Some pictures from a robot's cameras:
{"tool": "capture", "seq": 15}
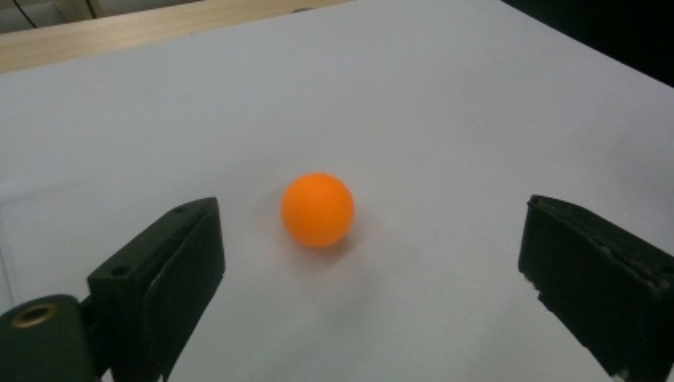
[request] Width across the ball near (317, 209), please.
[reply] ~1.5 in
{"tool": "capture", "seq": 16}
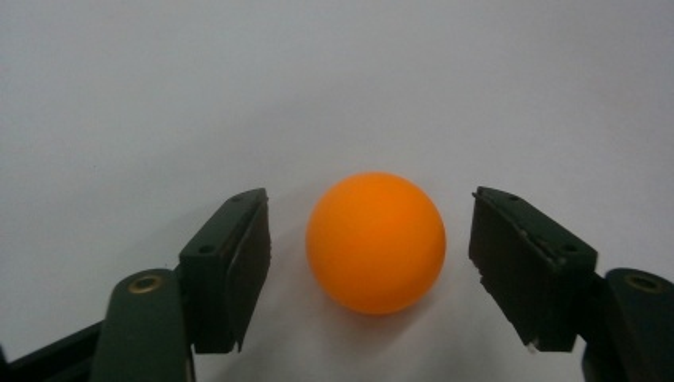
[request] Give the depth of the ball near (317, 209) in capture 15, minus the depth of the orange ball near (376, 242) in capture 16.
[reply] 3.5 in
